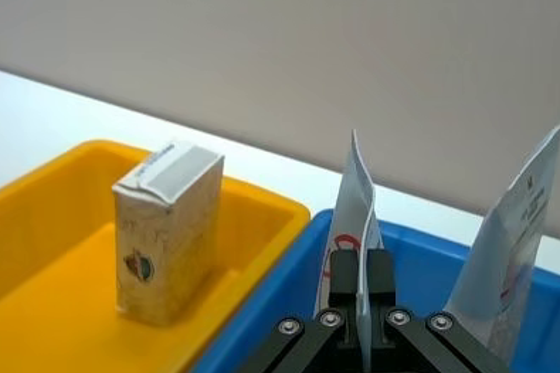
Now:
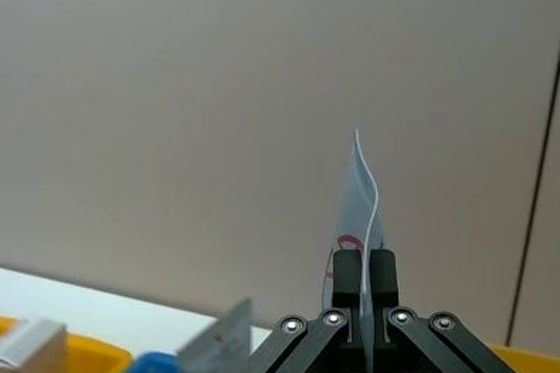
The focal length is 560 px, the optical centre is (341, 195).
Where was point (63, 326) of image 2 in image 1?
[221, 159]
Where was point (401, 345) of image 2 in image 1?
on the gripper
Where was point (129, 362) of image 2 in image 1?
[307, 220]
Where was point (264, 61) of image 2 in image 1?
out of view
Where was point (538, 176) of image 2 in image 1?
out of view
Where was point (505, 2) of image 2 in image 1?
out of view
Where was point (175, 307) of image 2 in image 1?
[318, 166]
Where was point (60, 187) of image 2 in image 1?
out of view
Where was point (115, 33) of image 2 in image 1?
out of view
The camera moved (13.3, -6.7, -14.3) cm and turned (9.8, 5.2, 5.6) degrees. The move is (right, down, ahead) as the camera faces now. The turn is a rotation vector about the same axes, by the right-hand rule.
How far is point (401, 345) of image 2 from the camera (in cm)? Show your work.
Same point in image 1: it moves with the camera, so can't triangulate
Estimated depth ≈ 14.9 cm
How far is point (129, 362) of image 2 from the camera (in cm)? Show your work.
Same point in image 1: (307, 220)
Lens distortion: small
With the camera's turn undone = (307, 220) rotated by (-9.8, -5.2, -5.6) degrees = (262, 324)
Parallax in x = 262 - 129 = 133 px
Pixels from centre = 262 - 341 = -79 px
Depth = (focal length · move right - pixels from centre · move ahead) / parallax = (560 · 13.3 - (-79) · (-14.3)) / 133 = (7448 - 1129.7) / 133 = 6318.3 / 133 = 47.5 cm
